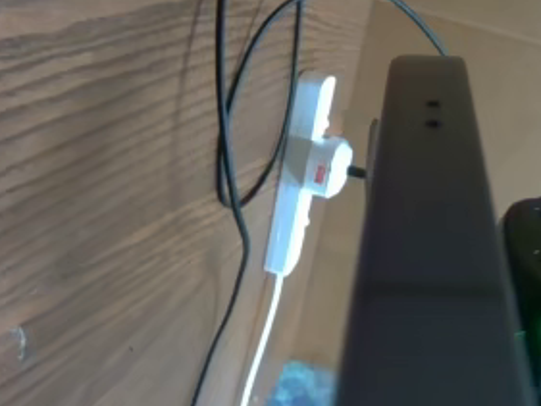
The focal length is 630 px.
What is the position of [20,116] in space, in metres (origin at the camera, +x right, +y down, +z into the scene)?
(-0.079, -0.027, 0.220)

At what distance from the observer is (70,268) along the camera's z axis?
0.906 ft

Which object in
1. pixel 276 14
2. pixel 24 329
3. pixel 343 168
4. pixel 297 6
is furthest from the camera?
pixel 343 168

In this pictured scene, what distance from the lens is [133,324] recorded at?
354mm

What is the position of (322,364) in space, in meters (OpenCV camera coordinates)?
(0.091, 0.280, 1.070)

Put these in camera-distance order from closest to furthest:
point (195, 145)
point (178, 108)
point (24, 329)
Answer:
point (24, 329), point (178, 108), point (195, 145)

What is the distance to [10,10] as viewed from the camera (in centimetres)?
20.4

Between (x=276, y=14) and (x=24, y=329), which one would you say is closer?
(x=24, y=329)

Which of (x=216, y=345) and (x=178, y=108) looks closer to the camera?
(x=178, y=108)

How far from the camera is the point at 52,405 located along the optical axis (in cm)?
28.9

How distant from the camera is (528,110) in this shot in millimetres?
868

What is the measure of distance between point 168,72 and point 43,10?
0.102m

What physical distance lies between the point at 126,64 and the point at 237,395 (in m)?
0.487

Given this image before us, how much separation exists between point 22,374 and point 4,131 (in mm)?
100

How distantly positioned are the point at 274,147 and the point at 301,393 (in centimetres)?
67.1

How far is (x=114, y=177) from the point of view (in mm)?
293

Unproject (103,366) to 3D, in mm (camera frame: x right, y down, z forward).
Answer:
(-83, 83, 330)

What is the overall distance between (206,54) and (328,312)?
0.742 m

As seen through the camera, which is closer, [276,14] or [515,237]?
[515,237]

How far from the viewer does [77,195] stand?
0.267 meters

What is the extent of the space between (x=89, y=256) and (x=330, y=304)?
2.563ft

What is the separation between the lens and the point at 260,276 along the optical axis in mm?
646

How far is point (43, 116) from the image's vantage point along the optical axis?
0.232 metres
